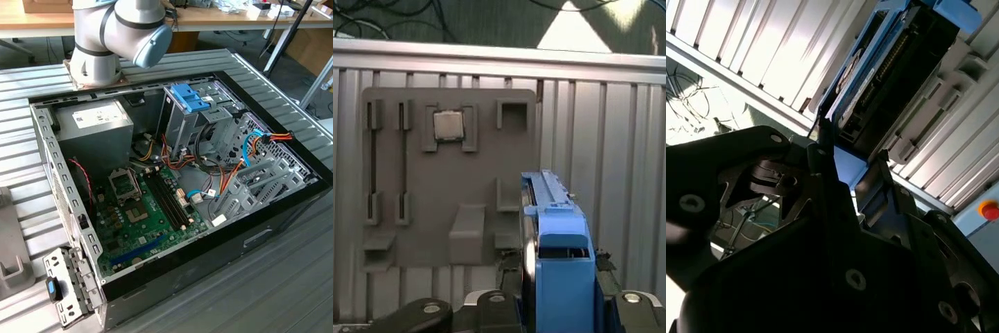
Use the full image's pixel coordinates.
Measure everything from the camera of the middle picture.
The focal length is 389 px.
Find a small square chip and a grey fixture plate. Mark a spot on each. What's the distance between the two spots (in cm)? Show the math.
Small square chip: at (447, 126), depth ≈ 45.3 cm
Grey fixture plate: at (410, 175), depth ≈ 46.3 cm
Difference in the image plane ≈ 7.3 cm
Depth difference = 46.3 - 45.3 = 1.0 cm
Total distance = sqrt(difference in the image plane^2 + depth difference^2) = sqrt(7.3^2 + 1.0^2) = 7.4 cm
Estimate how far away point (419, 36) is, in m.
1.27
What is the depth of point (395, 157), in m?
0.46
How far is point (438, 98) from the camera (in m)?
0.46
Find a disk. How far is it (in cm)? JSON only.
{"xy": [561, 267], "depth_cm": 13.3}
